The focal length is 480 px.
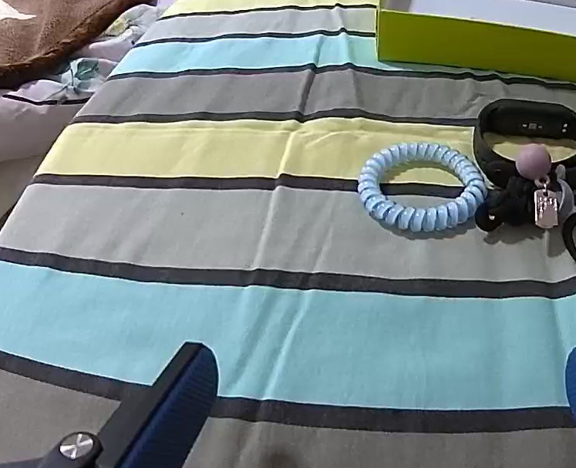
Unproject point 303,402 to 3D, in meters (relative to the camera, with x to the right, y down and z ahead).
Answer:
(0.003, 0.052, 0.142)

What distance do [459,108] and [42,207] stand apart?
8.88 inches

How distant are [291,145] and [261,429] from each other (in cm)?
13.5

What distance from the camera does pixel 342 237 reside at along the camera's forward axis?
0.19 m

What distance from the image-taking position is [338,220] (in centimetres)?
19.1

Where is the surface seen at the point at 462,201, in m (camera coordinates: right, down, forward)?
(0.069, -0.013, 0.180)

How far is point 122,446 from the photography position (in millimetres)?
79

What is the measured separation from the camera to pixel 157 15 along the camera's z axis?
1.731 ft

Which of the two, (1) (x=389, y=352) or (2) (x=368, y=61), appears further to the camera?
(2) (x=368, y=61)

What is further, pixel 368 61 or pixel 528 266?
pixel 368 61

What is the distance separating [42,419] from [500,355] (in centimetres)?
16.3

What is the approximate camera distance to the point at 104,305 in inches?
7.02

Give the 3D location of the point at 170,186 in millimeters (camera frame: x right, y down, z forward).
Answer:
(-56, -21, 219)

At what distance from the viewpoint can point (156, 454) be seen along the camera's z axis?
8.4cm

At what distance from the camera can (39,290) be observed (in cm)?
18.7

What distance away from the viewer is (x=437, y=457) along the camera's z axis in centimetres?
12.3

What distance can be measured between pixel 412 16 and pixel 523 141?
99mm

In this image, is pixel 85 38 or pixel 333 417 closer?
pixel 333 417

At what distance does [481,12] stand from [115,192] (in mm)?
288

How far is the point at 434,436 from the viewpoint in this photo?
12.8 cm

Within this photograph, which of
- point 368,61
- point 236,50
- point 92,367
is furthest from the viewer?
point 236,50

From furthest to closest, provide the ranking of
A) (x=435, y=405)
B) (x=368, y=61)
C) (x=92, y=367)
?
(x=368, y=61) → (x=92, y=367) → (x=435, y=405)

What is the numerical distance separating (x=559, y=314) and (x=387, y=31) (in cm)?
19.1
